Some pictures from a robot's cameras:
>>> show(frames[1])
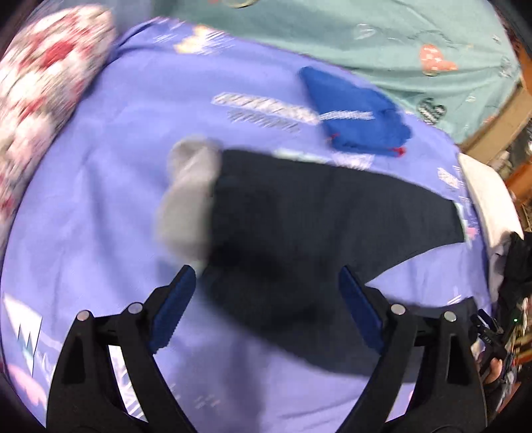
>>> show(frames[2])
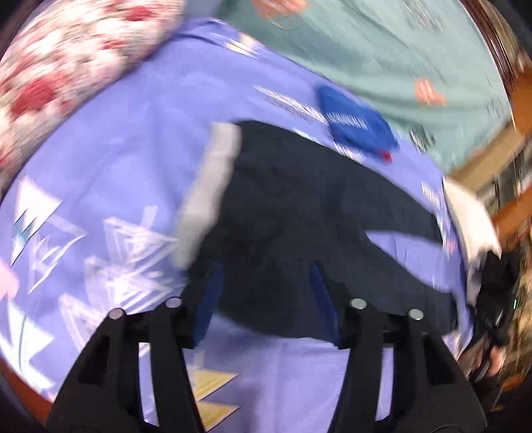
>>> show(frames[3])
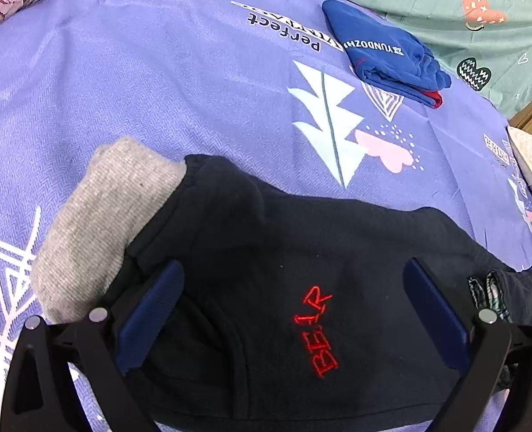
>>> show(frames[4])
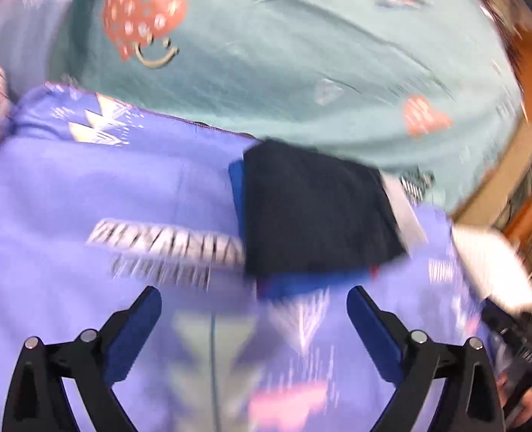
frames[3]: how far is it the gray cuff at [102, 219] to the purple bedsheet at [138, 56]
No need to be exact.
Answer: approximately 18 cm
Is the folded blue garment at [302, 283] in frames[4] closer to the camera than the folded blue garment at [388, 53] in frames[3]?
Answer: yes
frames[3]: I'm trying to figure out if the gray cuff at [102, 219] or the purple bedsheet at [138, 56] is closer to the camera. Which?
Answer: the gray cuff
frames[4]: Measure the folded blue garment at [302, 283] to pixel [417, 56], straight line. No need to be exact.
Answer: approximately 47 cm
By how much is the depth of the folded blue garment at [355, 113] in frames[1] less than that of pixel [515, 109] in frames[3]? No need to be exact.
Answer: 31 cm
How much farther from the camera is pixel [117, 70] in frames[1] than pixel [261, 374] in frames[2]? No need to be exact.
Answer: 9 cm
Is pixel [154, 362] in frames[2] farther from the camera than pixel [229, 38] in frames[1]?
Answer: no
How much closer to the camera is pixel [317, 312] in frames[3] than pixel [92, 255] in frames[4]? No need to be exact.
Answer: 5 cm
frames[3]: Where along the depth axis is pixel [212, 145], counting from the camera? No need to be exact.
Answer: approximately 19 cm
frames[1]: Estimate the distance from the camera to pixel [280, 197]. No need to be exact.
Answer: approximately 25 cm
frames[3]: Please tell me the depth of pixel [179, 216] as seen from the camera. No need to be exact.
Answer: approximately 11 cm
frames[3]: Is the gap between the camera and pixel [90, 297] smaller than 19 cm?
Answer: yes
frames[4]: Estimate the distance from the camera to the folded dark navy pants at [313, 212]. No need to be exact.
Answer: approximately 24 cm
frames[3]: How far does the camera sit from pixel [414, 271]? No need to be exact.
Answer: approximately 10 cm
